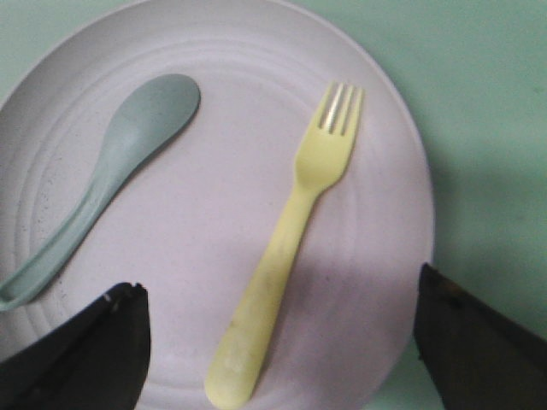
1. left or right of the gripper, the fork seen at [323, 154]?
right
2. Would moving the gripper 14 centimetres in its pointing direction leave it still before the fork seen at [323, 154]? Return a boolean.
False
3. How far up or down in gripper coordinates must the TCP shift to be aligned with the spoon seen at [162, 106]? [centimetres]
up: 3.7
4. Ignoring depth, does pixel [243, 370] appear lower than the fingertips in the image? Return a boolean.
True
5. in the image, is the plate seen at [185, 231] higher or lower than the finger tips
Higher
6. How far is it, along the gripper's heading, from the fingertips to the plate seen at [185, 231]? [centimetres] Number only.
9.5
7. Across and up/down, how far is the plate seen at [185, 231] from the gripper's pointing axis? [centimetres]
left: 4.7 and down: 2.1
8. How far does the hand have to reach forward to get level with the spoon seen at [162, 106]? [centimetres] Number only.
12.2
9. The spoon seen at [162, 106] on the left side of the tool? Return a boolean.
True
